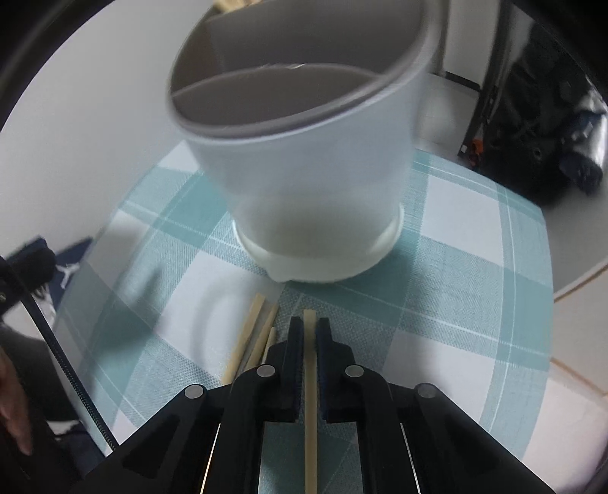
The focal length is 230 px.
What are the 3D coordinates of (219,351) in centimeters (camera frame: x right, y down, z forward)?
(-5.7, 5.5, 13.2)

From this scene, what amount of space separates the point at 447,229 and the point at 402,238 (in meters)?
0.041

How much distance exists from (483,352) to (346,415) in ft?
0.371

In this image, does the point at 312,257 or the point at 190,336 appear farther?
the point at 190,336

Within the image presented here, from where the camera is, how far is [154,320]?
0.144 m

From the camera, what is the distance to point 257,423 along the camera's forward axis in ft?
0.177

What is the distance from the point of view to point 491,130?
279 millimetres

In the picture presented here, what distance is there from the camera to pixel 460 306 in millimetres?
131

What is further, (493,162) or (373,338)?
(493,162)

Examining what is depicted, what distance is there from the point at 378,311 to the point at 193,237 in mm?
153

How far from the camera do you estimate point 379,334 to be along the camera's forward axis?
13.0cm

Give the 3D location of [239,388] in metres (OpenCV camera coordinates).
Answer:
(-0.023, 0.041, 0.067)

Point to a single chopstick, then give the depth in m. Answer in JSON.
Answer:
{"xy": [310, 398], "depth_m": 0.113}

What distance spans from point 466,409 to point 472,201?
0.171m

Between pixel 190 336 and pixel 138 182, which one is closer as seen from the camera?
pixel 190 336

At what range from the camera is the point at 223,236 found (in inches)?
6.84

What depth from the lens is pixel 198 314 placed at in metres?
0.145

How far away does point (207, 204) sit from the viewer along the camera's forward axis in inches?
7.56
